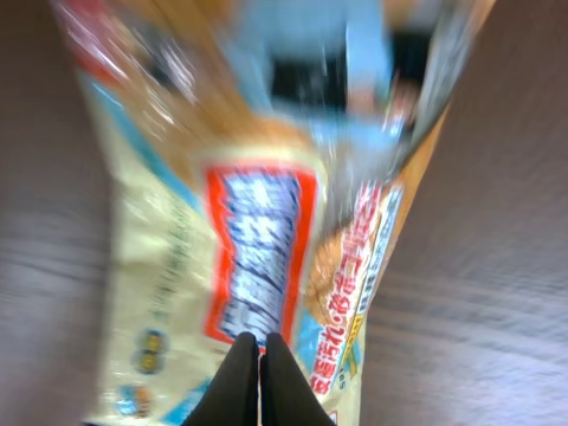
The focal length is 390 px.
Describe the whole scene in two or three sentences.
A colorful plastic packet, mostly cream and tan with red, blue and white printed areas, lies on a dark brown surface that looks like wood. The image is blurry, and some of the printing appears to be Chinese characters. A dark, pointed gripper tip shows at the bottom edge.
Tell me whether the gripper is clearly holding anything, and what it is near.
The gripper isn't clearly holding anything, but its dark tip overlaps the lower part of the packet in view.
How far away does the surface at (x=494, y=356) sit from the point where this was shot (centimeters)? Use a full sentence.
In camera coordinates, the surface at (x=494, y=356) has a depth of 16.9 cm.
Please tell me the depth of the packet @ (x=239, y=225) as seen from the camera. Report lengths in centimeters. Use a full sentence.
The distance between the camera and the packet @ (x=239, y=225) comes out to 13.8 cm.
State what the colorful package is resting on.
A dark brown, wood-like surface
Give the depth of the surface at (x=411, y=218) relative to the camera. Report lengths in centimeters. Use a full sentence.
The z-distance from the camera to the surface at (x=411, y=218) is 15.7 cm.
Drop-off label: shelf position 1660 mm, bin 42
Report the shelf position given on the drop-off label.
The shelf position on the label is 1660 mm.
